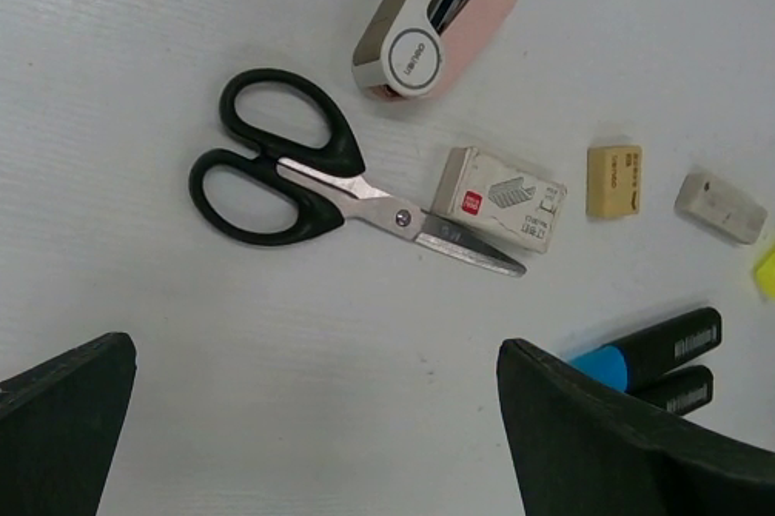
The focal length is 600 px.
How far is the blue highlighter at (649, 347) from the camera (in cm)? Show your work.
Real size ≈ 2.7 cm
Opposite edges: (641, 330), (662, 376)
Apparent size = √((662 - 641)² + (376 - 330)²) = 51 px
Depth = focal length · real size / apparent size = 600 · 2.7 / 51 = 31.8 cm
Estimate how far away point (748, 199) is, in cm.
31.0
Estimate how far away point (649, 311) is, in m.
0.315
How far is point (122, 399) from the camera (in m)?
0.144
